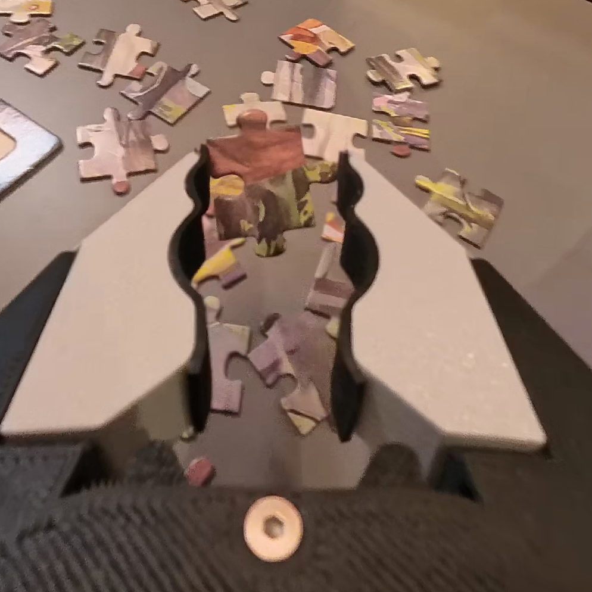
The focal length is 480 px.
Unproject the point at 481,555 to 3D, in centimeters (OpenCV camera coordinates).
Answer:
(1.8, 2.4, 5.5)

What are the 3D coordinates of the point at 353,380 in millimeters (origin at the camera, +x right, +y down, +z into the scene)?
(9, 11, 78)

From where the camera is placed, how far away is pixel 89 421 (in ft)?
0.221

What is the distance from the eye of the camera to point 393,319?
8.2 cm

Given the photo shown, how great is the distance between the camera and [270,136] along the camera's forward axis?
0.148m

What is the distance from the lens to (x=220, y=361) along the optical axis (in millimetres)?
185

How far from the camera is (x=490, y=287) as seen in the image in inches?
3.49

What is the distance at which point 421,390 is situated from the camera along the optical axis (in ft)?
0.239

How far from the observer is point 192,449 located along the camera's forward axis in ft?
0.574

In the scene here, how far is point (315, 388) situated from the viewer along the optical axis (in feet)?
0.619

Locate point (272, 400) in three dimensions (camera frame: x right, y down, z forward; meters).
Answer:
(-0.009, 0.034, 0.186)

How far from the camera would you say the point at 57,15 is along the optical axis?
23.7 cm
